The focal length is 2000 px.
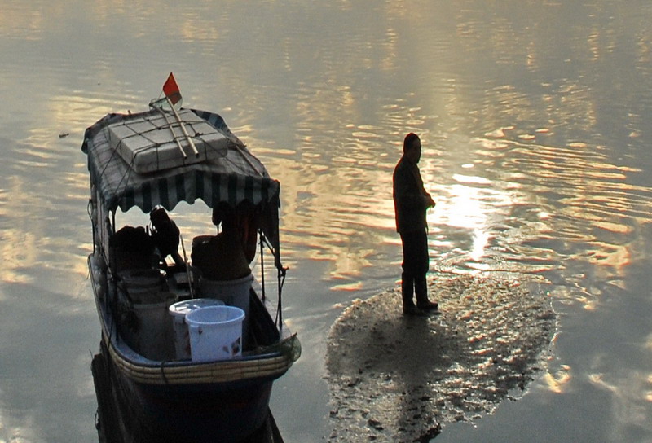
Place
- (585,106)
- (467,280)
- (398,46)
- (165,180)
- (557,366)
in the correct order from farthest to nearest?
(398,46) → (585,106) → (467,280) → (557,366) → (165,180)

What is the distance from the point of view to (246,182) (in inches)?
567

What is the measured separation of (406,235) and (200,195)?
4042mm

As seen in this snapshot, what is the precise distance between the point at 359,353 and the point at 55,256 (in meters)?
7.14

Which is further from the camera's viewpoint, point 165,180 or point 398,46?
point 398,46

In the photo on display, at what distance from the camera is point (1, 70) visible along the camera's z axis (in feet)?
159

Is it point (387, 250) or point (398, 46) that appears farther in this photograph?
point (398, 46)

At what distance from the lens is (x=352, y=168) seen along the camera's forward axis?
30.3 m

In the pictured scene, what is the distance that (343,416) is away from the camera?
15.2 meters

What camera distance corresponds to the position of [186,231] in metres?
24.3

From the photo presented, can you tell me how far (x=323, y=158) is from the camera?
3166 centimetres

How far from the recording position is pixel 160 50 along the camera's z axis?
177 ft

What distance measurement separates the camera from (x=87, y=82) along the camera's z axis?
45.2 metres

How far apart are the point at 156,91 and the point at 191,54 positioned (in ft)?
35.3

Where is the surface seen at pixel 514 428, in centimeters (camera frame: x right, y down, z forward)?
(141, 155, 1487)

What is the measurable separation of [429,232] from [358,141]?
998 centimetres

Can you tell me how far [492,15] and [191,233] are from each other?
5083 cm

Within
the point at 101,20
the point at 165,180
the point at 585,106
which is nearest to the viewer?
the point at 165,180

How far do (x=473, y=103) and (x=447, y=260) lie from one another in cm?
1819

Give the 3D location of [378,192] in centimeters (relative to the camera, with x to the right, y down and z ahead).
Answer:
(73, -40, 2772)

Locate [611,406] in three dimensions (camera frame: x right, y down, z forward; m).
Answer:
(2.24, 1.45, 15.64)

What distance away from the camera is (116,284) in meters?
15.2

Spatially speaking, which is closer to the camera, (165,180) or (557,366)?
(165,180)
